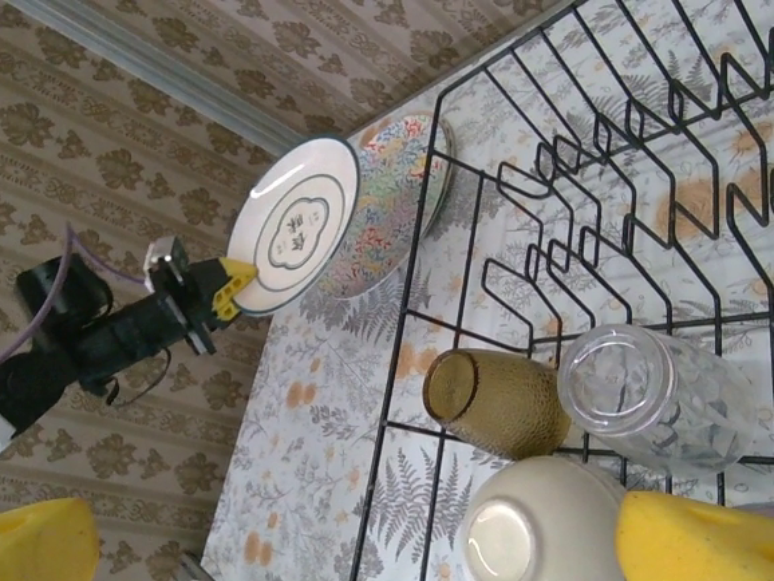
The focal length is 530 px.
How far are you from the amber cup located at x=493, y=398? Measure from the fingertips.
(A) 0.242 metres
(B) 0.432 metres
A
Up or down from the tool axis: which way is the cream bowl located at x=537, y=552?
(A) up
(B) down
B
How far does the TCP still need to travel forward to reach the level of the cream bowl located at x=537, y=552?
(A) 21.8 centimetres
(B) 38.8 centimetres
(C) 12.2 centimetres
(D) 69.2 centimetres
C
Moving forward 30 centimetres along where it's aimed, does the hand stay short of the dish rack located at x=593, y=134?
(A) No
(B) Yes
B
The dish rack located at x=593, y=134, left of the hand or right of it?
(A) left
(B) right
B
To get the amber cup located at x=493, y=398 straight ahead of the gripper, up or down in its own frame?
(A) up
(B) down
B
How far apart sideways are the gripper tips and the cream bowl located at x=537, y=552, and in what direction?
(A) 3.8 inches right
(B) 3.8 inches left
A
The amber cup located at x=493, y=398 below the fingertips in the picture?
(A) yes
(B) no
B
